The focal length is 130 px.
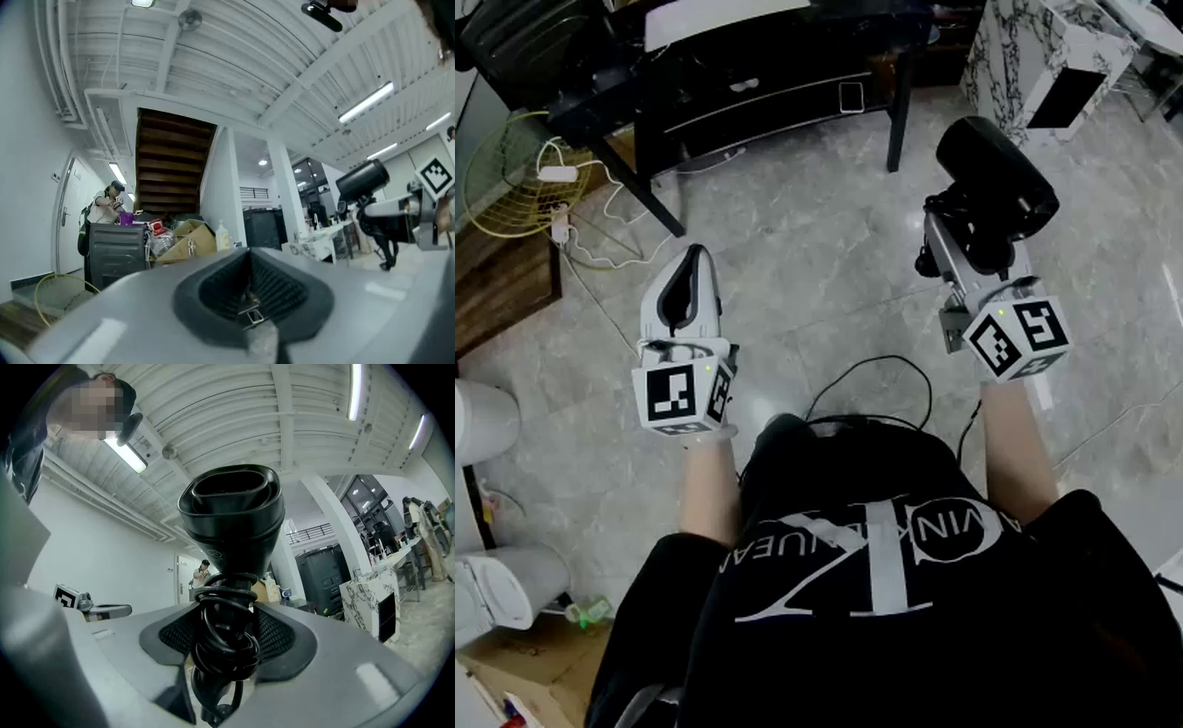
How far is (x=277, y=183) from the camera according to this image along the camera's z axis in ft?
6.99

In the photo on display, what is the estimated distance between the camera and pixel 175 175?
260.9cm

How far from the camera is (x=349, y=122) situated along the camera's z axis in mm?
2169

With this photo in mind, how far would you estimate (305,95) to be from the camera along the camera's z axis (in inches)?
69.01

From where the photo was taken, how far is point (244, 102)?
1949mm

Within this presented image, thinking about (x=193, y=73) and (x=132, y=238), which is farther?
(x=193, y=73)

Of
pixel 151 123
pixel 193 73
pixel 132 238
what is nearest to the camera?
pixel 132 238

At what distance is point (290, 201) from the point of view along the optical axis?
1.86 meters

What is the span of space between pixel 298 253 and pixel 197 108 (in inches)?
88.12

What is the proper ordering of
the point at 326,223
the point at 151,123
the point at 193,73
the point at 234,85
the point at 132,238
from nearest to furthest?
1. the point at 132,238
2. the point at 193,73
3. the point at 234,85
4. the point at 151,123
5. the point at 326,223

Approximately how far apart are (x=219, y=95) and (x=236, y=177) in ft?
4.14

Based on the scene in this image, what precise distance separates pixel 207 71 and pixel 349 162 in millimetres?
6073

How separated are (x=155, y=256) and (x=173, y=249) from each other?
0.21 meters

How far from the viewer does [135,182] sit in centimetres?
229.5

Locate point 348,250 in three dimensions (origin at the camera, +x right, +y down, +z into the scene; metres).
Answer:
(2.263, 1.324, 1.711)

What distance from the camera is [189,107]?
1695mm

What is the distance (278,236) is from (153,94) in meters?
2.65

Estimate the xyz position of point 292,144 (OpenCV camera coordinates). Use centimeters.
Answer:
(143.8, -85.9, 268.1)

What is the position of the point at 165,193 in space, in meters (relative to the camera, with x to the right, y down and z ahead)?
(-1.315, 0.237, 2.707)

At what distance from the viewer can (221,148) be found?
7.455ft

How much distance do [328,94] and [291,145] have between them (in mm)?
1314

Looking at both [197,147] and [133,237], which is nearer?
[133,237]

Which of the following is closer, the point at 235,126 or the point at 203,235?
the point at 203,235
